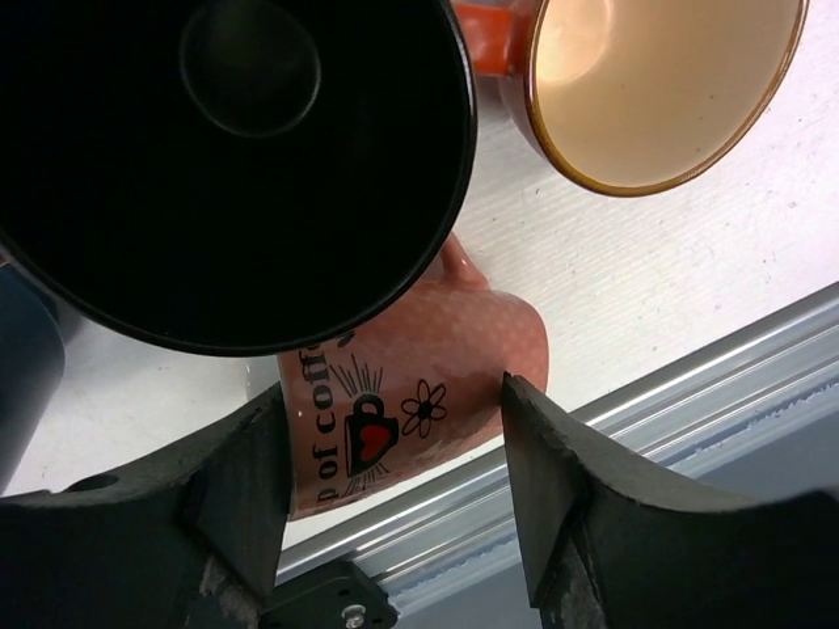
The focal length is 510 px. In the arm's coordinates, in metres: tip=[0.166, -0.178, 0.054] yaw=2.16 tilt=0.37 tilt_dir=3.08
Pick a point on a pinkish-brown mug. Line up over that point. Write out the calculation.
Pinkish-brown mug: at (420, 367)
Where the gripper would land: (399, 403)
Error right in the image ≈ 0.004 m
Error up in the image ≈ 0.020 m
Image right, in the arm's axes = (cos(yaw), sin(yaw)) = (cos(2.16), sin(2.16)) = (-0.556, 0.831)
Image up, in the arm's axes = (-sin(yaw), cos(yaw)) = (-0.831, -0.556)
Move = error right × image right + error up × image up = 0.004 × (-0.556, 0.831) + 0.020 × (-0.831, -0.556) = (-0.019, -0.008) m
Target = tip + move = (0.166, -0.178) + (-0.019, -0.008) = (0.147, -0.186) m
Length of the move = √((-0.019)² + (-0.008)²) = 0.021 m
Lined up to begin with (within 0.02 m)? 0.021 ≥ 0.02, so no
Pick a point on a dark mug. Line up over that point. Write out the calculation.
Dark mug: at (236, 157)
Where the gripper would land: (399, 403)
Error right in the image ≈ -0.035 m
Error up in the image ≈ 0.064 m
Image right, in the arm's axes = (cos(yaw), sin(yaw)) = (cos(2.16), sin(2.16)) = (-0.556, 0.831)
Image up, in the arm's axes = (-sin(yaw), cos(yaw)) = (-0.831, -0.556)
Move = error right × image right + error up × image up = -0.035 × (-0.556, 0.831) + 0.064 × (-0.831, -0.556) = (-0.034, -0.065) m
Target = tip + move = (0.166, -0.178) + (-0.034, -0.065) = (0.132, -0.243) m
Length of the move = √((-0.034)² + (-0.065)²) = 0.073 m
Lined up to begin with (within 0.02 m)? 0.073 ≥ 0.02, so no
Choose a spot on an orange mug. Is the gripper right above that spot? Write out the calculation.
Orange mug: at (656, 92)
Where the gripper would land: (399, 403)
Error right in the image ≈ 0.076 m
Error up in the image ≈ 0.080 m
Image right, in the arm's axes = (cos(yaw), sin(yaw)) = (cos(2.16), sin(2.16)) = (-0.556, 0.831)
Image up, in the arm's axes = (-sin(yaw), cos(yaw)) = (-0.831, -0.556)
Move = error right × image right + error up × image up = 0.076 × (-0.556, 0.831) + 0.080 × (-0.831, -0.556) = (-0.109, 0.019) m
Target = tip + move = (0.166, -0.178) + (-0.109, 0.019) = (0.057, -0.159) m
Length of the move = √((-0.109)² + 0.019²) = 0.111 m
Lined up (within 0.02 m)? 0.111 ≥ 0.02, so no
